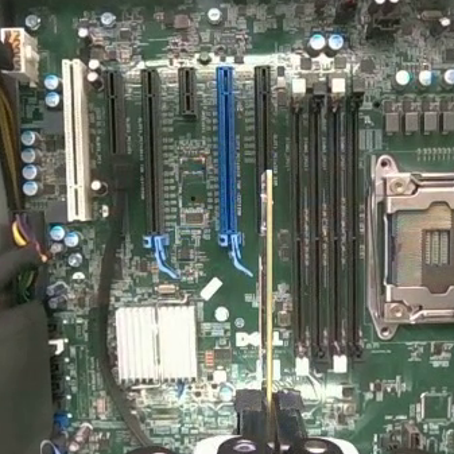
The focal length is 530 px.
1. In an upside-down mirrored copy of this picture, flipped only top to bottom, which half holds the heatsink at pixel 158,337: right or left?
left
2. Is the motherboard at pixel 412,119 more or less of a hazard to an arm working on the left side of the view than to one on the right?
less
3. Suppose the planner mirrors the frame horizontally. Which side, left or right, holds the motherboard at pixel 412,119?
left
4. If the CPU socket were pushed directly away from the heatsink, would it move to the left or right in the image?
right
